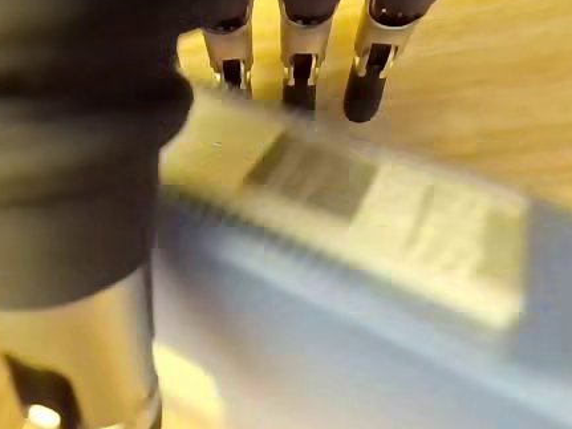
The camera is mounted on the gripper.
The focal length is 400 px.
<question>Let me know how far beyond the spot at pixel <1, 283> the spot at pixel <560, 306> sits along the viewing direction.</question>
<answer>0.041 metres</answer>
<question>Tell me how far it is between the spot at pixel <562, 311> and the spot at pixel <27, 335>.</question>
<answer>0.109 metres</answer>
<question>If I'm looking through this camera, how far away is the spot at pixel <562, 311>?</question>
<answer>0.096 metres</answer>
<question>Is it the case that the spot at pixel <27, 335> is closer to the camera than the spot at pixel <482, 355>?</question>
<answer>yes</answer>
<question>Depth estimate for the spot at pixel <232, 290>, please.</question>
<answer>0.101 metres</answer>
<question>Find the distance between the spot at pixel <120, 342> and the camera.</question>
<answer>0.074 metres</answer>
